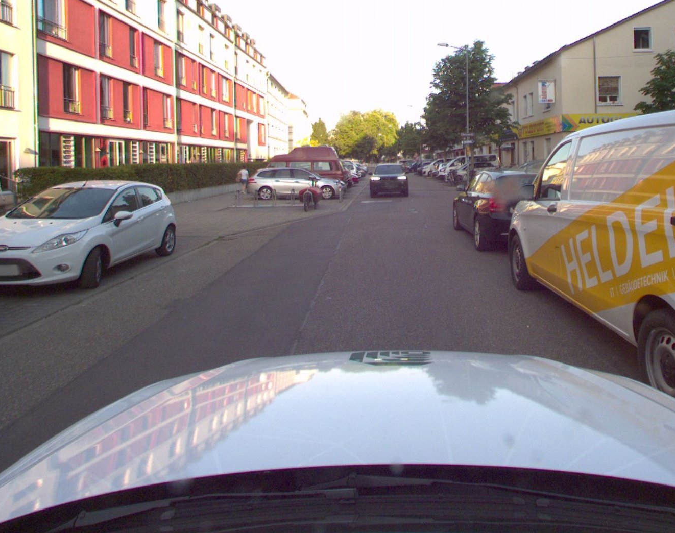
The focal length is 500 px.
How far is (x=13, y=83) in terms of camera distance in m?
21.2

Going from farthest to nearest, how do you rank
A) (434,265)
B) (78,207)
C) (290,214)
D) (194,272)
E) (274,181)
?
(274,181), (290,214), (78,207), (194,272), (434,265)

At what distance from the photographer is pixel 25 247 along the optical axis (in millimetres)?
6946

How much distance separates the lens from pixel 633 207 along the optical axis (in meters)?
3.05

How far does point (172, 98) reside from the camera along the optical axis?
3614cm

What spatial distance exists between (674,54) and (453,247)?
23354 mm

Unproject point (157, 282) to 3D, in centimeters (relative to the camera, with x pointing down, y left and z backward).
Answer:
(17, 264, -779)

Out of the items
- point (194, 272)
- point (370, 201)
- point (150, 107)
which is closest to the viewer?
point (194, 272)

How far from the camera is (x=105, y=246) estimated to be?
26.0 feet

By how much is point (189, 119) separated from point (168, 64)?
5.26 meters

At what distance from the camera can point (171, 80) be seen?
35.7m

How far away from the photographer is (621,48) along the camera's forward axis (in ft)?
86.3

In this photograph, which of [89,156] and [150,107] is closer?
[89,156]

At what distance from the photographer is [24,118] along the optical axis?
71.8 ft

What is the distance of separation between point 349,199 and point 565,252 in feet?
59.1

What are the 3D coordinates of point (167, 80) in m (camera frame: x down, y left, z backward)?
(-13.24, 12.30, -35.11)

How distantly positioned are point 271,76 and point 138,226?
62.7m

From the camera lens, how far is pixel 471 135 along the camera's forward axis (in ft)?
93.8

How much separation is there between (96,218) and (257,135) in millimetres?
54827

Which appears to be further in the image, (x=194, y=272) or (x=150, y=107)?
(x=150, y=107)

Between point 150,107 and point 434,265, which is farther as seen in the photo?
point 150,107

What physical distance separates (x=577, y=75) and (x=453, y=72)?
7490 mm

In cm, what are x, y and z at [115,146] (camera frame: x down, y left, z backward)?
(-701, 1293, -2948)
